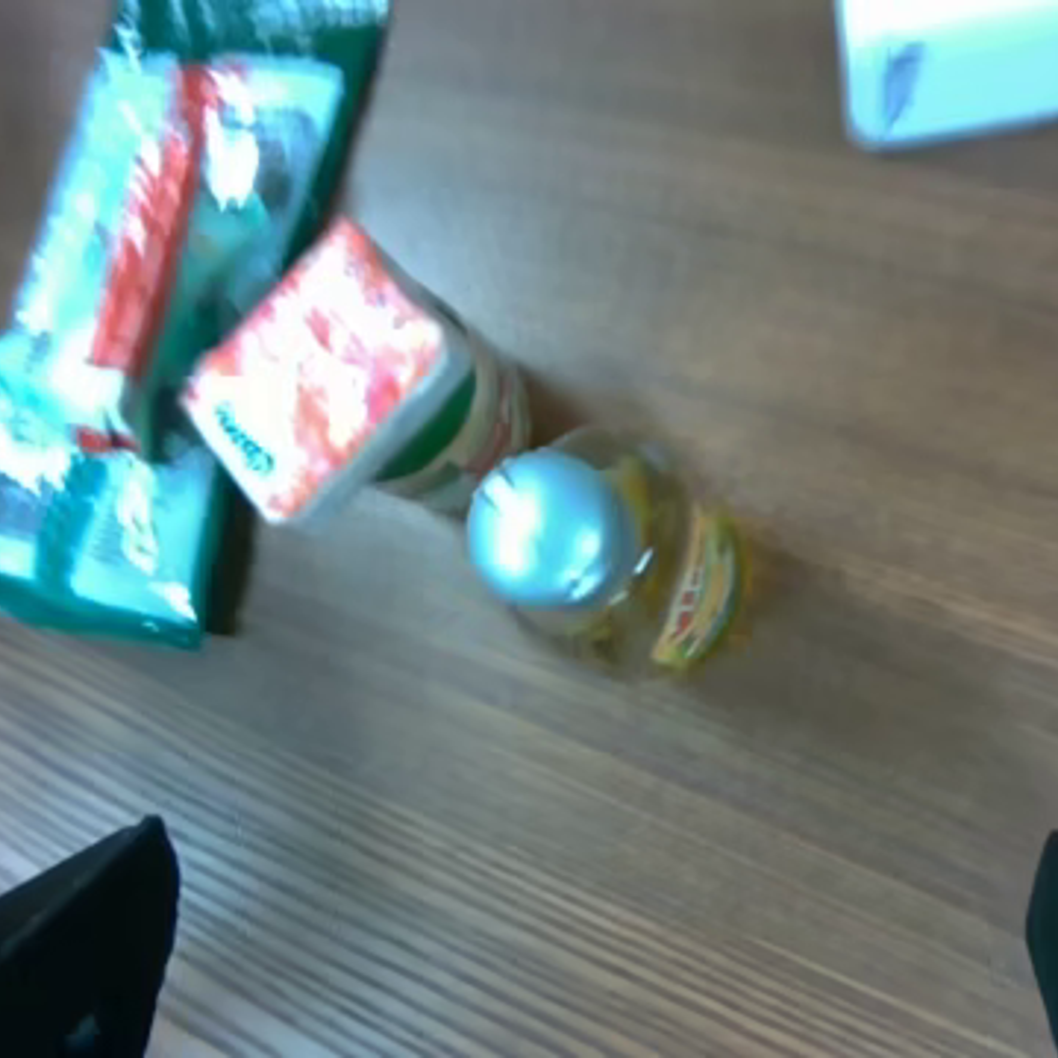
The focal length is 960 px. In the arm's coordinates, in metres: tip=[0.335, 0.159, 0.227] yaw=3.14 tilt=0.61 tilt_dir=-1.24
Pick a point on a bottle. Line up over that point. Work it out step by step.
Bottle: at (601, 548)
Where the gripper would land: (764, 729)
Offset right in the image: about -0.019 m
Offset up in the image: about 0.044 m
Image right, in the arm's axes = (cos(yaw), sin(yaw)) = (cos(3.14), sin(3.14)) = (-1.000, 0.002)
Image up, in the arm's axes = (-sin(yaw), cos(yaw)) = (-0.002, -1.000)
Move = offset right * image right + offset up * image up = -0.019 * (-1.000, 0.002) + 0.044 * (-0.002, -1.000) = (0.019, -0.044) m
Goal = tip + move = (0.335, 0.159) + (0.019, -0.044) = (0.354, 0.115) m
Length of the move = sqrt(0.019^2 + (-0.044)^2) = 0.048 m
Lined up before the move (within 0.02 m)? 0.048 >= 0.02, so no
